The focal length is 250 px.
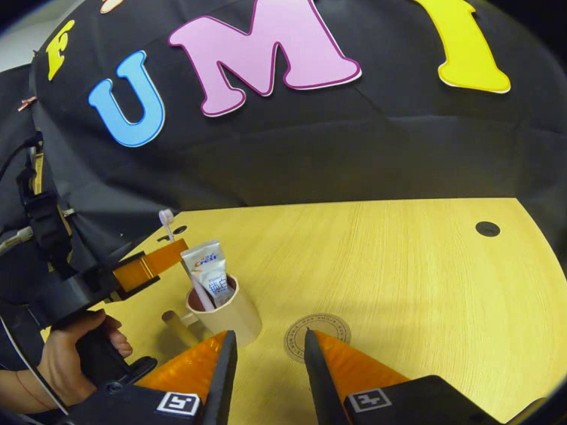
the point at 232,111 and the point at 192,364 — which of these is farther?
the point at 232,111

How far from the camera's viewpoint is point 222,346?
4.66 inches

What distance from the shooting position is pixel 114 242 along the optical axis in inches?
34.85

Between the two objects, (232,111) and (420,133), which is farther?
(232,111)

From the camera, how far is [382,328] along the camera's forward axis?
24.9 centimetres

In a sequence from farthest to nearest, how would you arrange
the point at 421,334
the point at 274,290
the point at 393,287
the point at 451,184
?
1. the point at 451,184
2. the point at 274,290
3. the point at 393,287
4. the point at 421,334

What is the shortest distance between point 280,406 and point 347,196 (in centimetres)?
49.3

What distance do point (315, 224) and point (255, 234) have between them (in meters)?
0.143

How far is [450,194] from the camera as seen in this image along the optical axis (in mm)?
442

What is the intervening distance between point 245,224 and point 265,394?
0.466 m

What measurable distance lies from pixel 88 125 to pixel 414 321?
1088mm

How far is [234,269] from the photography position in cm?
45.9

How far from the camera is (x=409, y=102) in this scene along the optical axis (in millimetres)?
361

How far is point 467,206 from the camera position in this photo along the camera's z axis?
401 millimetres

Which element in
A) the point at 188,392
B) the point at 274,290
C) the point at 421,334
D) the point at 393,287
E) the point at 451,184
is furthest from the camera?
the point at 451,184

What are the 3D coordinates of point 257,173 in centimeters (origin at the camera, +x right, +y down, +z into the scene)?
(-6.4, -11.0, 59.2)

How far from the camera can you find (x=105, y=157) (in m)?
0.694

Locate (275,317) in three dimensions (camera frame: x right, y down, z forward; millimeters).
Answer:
(-9, 173, 320)

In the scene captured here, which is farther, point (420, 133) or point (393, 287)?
point (420, 133)

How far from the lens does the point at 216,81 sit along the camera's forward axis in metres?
0.444

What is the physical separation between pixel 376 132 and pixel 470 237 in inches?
11.15

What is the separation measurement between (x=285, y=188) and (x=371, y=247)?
0.931 feet

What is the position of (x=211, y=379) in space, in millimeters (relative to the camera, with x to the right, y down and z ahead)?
(-32, 88, 83)
